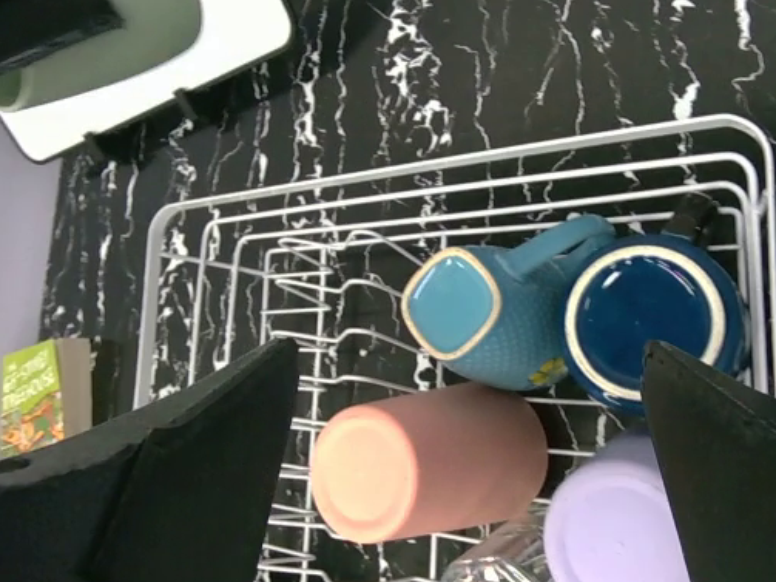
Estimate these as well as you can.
> Which side of the glossy teal ceramic cup @ column 482, row 306, right or left in the image, would need padding to protect it from a sideways knock against the dark blue cup @ column 645, row 287?
right
> Would a coin placed midway between the pink cup @ column 451, row 457 and the dark blue cup @ column 645, row 287 be on the right of the dark blue cup @ column 645, row 287 in the photo?
no
> Calling sorted(objects, key=lambda o: o.y) on pixel coordinates with y pointing down, which is last, the dark blue cup @ column 645, row 287 or the pink cup @ column 451, row 457?
the pink cup
